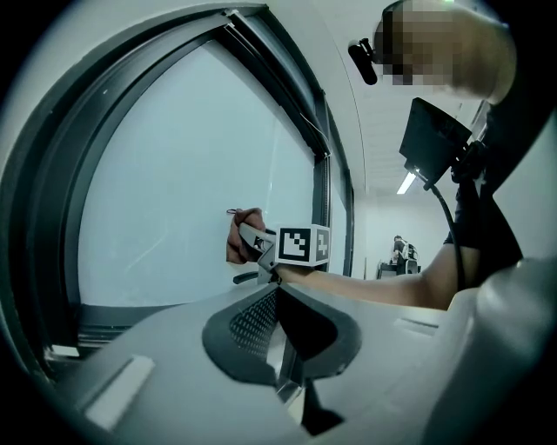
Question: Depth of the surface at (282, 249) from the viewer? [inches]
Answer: 8.2 inches

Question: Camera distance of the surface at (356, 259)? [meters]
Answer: 2.754 meters

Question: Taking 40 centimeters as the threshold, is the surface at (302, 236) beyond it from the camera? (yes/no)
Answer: no

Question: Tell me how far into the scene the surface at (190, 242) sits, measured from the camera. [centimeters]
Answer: 22.7 centimeters

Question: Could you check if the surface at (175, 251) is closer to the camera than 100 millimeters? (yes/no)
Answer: no

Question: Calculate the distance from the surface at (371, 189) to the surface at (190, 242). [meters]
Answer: 4.067 meters

